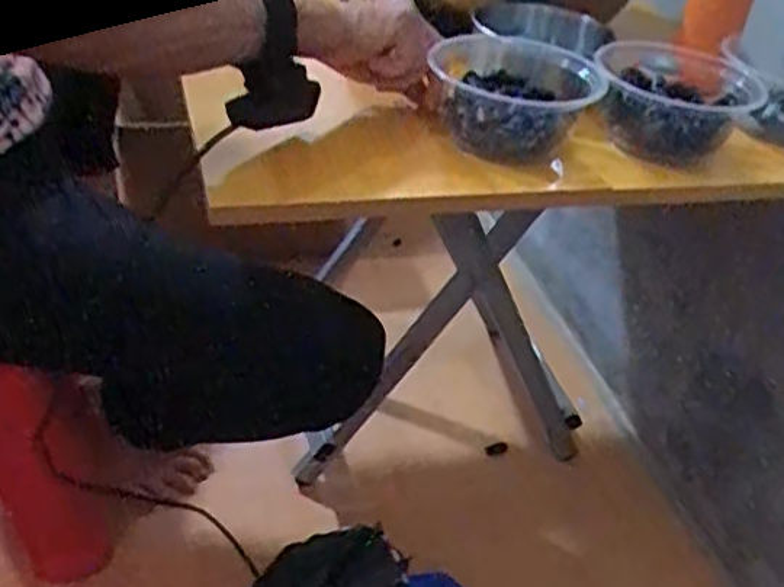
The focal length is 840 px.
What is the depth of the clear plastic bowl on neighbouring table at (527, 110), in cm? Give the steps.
Endpoints: (438, 88), (608, 88)
Real size ≈ 14.1 cm
Apparent size = 608 − 438 = 170 px
Depth = focal length × real size ÷ apparent size = 840 × 14.1 ÷ 170 = 69.7 cm
